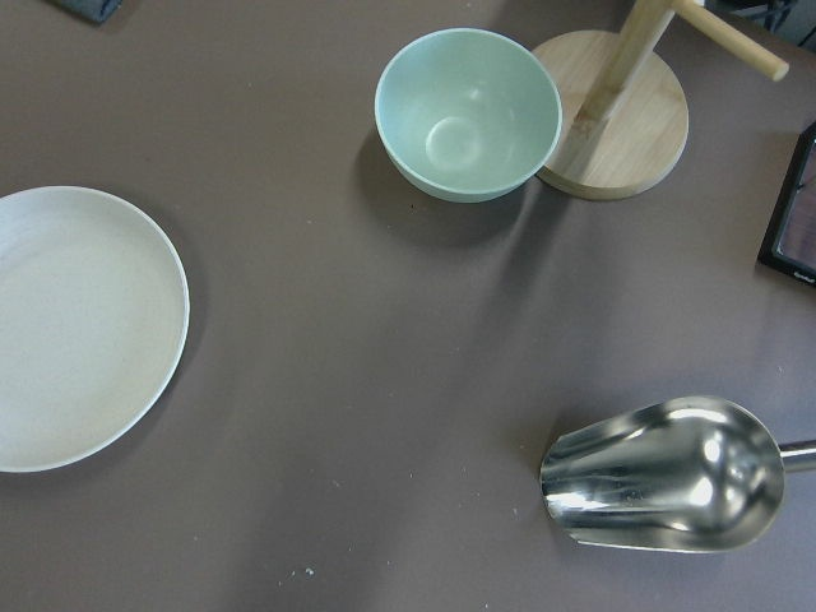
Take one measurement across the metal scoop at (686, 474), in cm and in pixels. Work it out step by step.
True span ≈ 15.1 cm
Opposite edges: (541, 474), (783, 474)
Apparent span = 783 - 541 = 242 px
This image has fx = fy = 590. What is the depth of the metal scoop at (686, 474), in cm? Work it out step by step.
Distance = focal length · true span / apparent span = 590 · 15.1 / 242 = 36.8 cm
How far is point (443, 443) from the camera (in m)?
0.415
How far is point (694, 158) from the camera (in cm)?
47.9
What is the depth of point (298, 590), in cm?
38.8
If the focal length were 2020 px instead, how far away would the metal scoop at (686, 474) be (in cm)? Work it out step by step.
Distance = focal length · true span / apparent span = 2020 · 15.1 / 242 = 126.0 cm
